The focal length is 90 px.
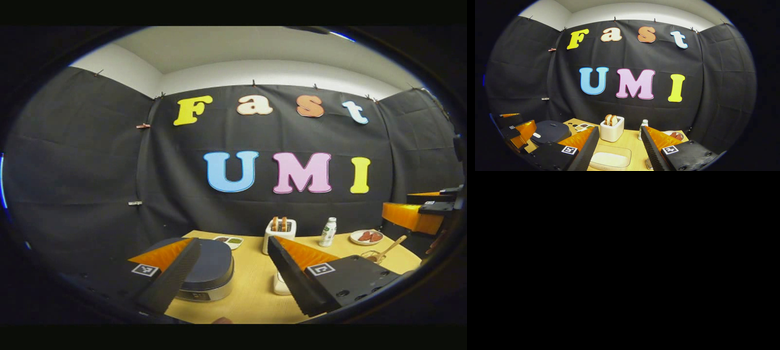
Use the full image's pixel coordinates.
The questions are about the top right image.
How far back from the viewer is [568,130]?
0.351 m

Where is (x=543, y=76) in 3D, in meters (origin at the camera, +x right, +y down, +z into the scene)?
(-0.958, -0.122, 0.719)

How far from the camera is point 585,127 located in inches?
26.98

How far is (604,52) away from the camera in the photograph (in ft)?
3.090

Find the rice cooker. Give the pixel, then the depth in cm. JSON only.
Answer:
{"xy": [550, 130], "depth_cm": 26.1}

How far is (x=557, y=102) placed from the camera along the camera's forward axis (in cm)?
83.3

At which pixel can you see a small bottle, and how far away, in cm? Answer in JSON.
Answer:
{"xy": [645, 123], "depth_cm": 61.9}

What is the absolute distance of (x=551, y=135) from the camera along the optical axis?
0.225m

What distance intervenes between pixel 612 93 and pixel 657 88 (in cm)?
46.6

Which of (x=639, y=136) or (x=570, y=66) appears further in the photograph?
(x=570, y=66)

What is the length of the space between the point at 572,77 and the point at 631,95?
2.301 ft

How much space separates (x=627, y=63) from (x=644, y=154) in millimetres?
918

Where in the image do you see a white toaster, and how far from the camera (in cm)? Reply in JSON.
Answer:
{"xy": [611, 128], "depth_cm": 54.2}

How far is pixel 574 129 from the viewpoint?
622mm

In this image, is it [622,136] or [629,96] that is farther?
[629,96]

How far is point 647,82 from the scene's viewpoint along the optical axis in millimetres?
917

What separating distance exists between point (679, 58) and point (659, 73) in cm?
35.2

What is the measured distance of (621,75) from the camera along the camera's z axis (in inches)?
36.64

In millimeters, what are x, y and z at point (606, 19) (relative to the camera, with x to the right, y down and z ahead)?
(-290, -1116, 1007)
